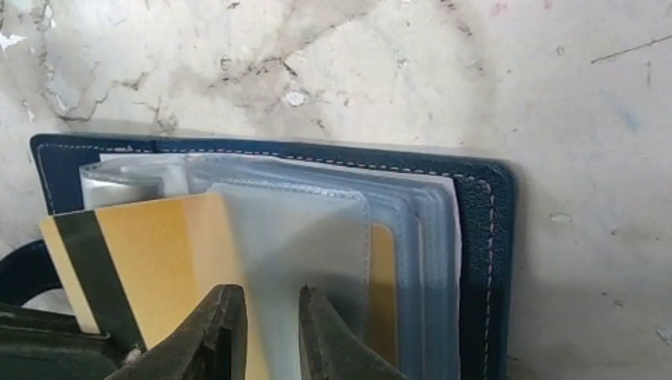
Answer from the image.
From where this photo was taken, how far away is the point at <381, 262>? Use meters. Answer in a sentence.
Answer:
That's 0.139 m.
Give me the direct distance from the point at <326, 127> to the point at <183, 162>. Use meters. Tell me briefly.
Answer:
0.042 m
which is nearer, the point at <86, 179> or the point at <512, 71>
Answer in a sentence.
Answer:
The point at <512, 71> is nearer the lens.
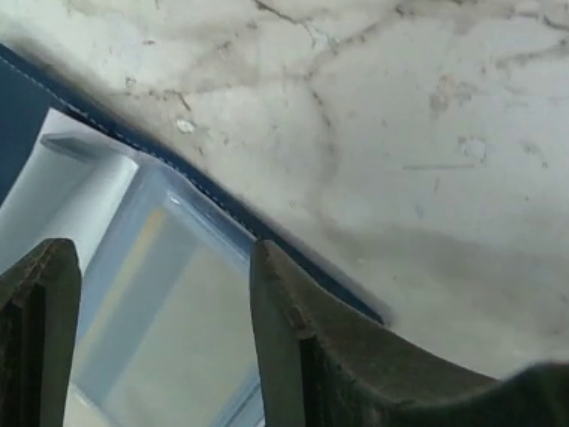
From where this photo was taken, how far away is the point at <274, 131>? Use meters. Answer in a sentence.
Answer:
That's 0.186 m.
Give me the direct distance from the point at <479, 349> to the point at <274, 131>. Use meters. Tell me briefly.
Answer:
0.080 m
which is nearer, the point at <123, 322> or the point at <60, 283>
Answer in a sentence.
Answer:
The point at <60, 283> is nearer the lens.
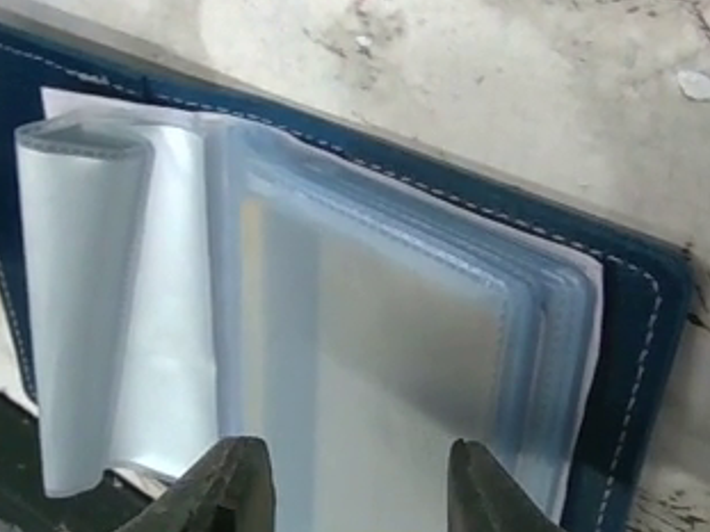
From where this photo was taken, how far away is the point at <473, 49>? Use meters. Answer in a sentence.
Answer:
That's 0.142 m.
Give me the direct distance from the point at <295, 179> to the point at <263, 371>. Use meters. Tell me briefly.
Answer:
0.042 m
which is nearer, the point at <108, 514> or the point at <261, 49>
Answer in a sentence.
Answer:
The point at <261, 49> is nearer the lens.
